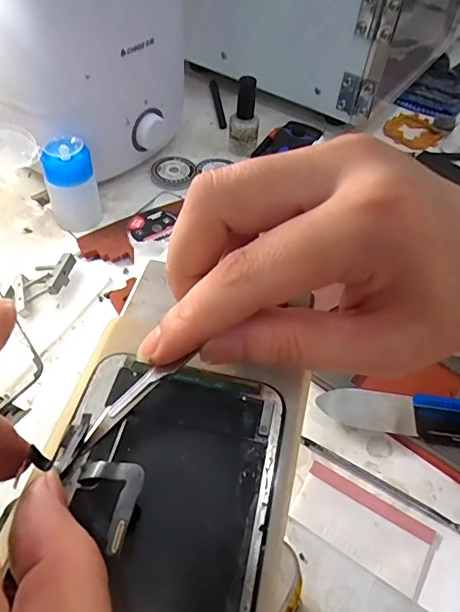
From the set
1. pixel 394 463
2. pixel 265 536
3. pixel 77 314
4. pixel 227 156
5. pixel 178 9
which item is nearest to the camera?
pixel 265 536

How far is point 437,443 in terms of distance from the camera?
1.011 feet

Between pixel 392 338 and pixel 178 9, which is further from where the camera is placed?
pixel 178 9

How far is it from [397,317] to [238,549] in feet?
0.271

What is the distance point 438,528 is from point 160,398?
22.2 centimetres

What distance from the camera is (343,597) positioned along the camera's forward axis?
19.0cm

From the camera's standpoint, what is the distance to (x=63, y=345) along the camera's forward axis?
355 millimetres

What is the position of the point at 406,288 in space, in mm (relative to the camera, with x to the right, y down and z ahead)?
(51, -5, 137)

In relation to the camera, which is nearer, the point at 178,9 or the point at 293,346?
the point at 293,346

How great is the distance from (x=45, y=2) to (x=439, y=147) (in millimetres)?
418

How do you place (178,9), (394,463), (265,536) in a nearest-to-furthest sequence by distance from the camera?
1. (265,536)
2. (394,463)
3. (178,9)

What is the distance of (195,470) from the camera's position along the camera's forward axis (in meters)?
0.148

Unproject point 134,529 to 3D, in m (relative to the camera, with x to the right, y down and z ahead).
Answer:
(-0.028, 0.065, 0.136)

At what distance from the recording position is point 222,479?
146 mm

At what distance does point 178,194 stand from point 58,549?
0.397 m

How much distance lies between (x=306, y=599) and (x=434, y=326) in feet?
0.405

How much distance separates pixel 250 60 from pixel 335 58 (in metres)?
0.143

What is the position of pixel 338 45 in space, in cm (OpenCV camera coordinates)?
(11.2, -26.8, 48.4)

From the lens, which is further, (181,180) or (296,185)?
(181,180)

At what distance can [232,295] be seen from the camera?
0.462ft

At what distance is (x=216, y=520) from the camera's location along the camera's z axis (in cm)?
13.9

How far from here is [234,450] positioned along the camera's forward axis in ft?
0.495

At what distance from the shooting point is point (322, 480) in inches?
11.78
